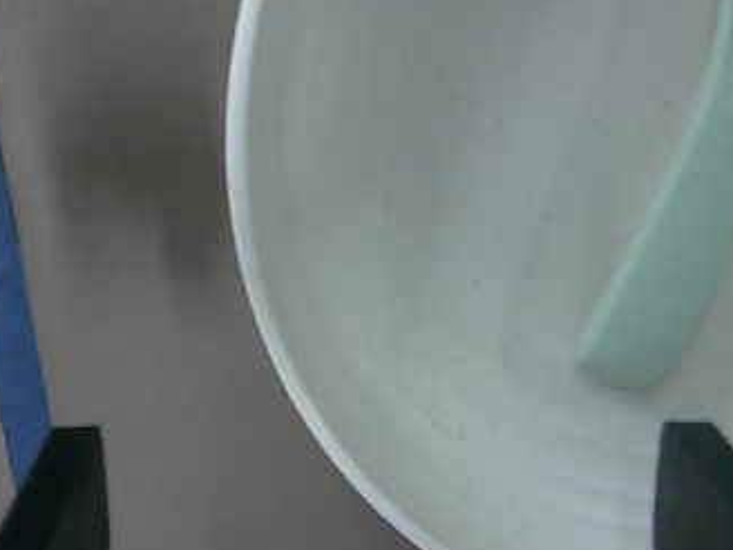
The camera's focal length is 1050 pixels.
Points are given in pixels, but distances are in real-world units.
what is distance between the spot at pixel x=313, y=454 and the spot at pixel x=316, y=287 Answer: 1.7 inches
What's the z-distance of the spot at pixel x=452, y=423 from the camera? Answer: 8.5 inches
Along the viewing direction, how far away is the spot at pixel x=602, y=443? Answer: 8.9 inches
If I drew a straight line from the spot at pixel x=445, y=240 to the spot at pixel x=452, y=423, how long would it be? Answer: 1.5 inches
